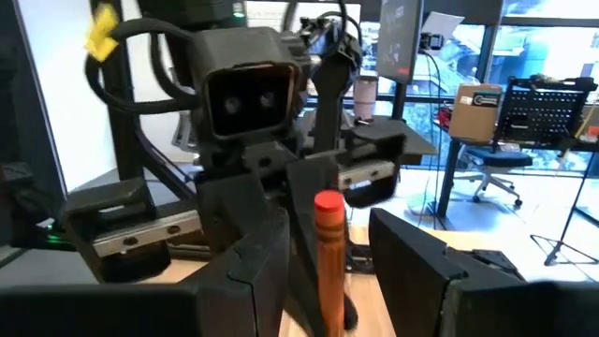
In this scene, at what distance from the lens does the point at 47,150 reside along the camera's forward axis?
7.084 feet

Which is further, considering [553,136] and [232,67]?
[553,136]

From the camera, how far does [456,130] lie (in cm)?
212.8

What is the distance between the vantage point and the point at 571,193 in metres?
3.125

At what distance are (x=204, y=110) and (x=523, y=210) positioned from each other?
3.408m

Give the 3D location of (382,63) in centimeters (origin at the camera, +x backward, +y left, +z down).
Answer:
(-117.8, -29.9, -40.9)

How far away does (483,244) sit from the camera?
67.9cm

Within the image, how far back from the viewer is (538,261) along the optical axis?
2090mm

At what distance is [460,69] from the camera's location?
3.356 meters

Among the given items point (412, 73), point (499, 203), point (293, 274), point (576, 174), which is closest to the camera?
point (293, 274)

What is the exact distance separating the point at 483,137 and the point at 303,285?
2.301 m

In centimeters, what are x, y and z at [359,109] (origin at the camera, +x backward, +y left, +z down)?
(-126.2, -22.6, -24.6)

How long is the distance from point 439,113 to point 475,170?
1065 mm

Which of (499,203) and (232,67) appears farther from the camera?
(499,203)

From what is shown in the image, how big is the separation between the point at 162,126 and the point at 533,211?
354.7 centimetres

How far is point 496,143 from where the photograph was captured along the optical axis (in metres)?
2.016

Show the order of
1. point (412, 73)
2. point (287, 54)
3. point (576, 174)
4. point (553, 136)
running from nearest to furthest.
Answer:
point (287, 54)
point (412, 73)
point (553, 136)
point (576, 174)

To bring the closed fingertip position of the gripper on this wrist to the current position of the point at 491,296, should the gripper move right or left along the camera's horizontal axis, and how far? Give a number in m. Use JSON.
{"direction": "right", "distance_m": 0.019}

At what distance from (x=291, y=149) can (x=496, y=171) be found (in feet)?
11.509

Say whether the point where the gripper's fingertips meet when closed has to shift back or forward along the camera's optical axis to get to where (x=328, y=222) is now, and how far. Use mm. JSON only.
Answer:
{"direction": "back", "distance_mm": 20}

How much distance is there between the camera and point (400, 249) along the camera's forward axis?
3.14 inches

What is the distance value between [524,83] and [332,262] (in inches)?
88.75

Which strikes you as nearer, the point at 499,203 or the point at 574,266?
the point at 574,266

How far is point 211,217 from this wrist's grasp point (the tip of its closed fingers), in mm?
66

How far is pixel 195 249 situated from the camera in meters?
0.617

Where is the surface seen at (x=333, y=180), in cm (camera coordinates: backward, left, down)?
(-16.2, -1.5, 0.6)

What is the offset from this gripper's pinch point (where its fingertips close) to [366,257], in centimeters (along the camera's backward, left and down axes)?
(-50.1, -11.2, 16.2)
